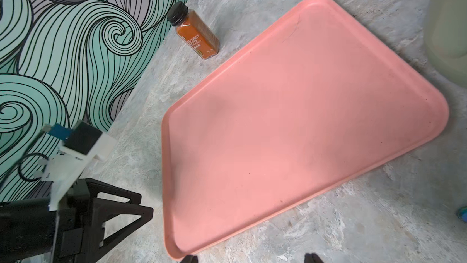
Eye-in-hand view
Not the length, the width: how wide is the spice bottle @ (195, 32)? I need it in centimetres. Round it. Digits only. 5
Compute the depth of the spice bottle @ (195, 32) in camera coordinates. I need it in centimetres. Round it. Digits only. 37
